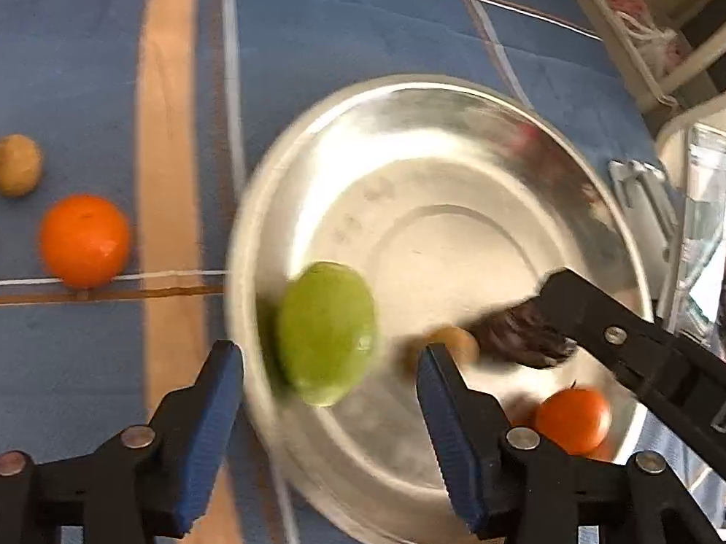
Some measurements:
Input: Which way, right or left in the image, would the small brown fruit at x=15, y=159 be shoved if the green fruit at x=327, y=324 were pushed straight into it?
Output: left
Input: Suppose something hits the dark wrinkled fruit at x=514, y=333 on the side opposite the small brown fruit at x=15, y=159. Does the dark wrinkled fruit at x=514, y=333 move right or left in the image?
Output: left
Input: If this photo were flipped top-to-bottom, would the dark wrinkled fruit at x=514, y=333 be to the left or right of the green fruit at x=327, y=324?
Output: right
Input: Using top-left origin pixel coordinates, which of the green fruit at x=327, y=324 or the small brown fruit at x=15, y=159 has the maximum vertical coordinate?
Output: the green fruit
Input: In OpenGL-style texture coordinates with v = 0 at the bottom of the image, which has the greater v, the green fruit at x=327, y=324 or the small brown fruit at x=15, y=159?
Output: the small brown fruit
